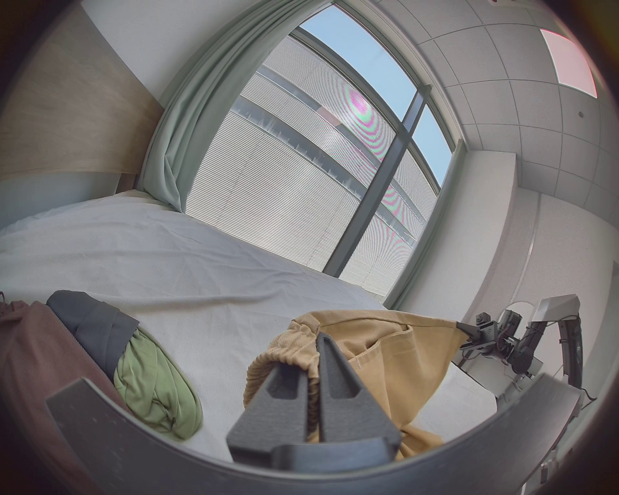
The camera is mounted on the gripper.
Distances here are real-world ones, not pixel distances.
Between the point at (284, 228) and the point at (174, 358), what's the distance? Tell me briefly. Straight line: 1.08 m.
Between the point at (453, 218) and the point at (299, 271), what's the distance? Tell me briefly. Straight line: 2.07 m.
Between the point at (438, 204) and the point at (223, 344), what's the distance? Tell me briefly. Straight line: 2.44 m.
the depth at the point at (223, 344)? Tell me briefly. Maybe 0.28 m.
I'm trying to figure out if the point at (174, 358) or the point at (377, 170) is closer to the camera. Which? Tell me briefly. The point at (174, 358), by the look of it.
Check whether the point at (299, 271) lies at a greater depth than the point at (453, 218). No.
